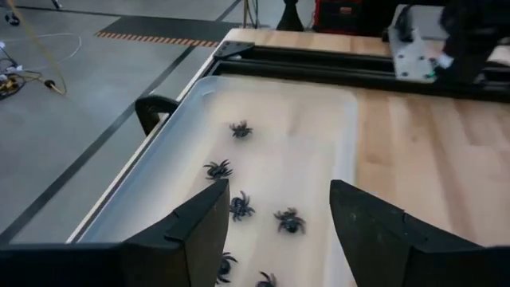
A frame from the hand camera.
Query: In the image from the wrist camera, what shift lines the gripper up on the black spider at <291, 222> (mm)? Return JSON. Count right and down as positive.
Result: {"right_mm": 22, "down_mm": 99}
Query: What is the forward (approach-axis) distance from the jaw tips to the black spider at <291, 222> (mm)? Return JSON.
Result: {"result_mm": 112}
